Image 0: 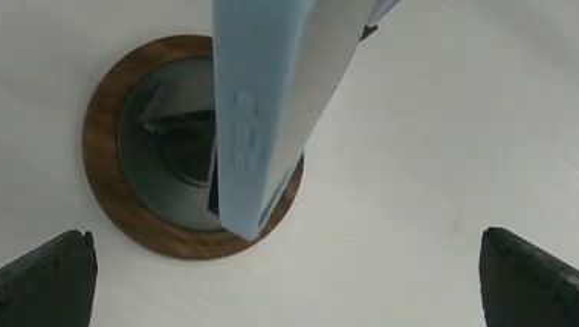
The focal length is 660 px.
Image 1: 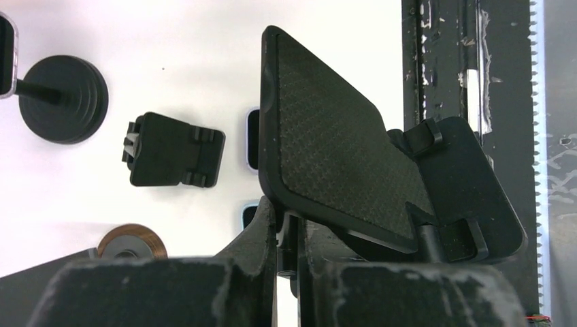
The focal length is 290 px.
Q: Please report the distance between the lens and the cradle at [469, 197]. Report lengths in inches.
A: 5.0 inches
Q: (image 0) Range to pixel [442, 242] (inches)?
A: 12.8 inches
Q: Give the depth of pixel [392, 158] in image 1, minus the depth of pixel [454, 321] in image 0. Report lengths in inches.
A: -7.8 inches
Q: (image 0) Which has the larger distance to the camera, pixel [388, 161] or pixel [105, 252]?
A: Pixel [388, 161]
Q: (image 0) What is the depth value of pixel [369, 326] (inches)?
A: 11.9 inches
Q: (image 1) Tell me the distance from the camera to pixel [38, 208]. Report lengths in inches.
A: 15.0 inches
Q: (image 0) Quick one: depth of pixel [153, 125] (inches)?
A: 10.3 inches
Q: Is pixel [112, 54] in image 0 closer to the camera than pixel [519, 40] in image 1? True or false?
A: True
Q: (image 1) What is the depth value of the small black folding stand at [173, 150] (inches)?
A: 11.8 inches
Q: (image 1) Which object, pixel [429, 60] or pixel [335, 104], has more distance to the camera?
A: Pixel [429, 60]
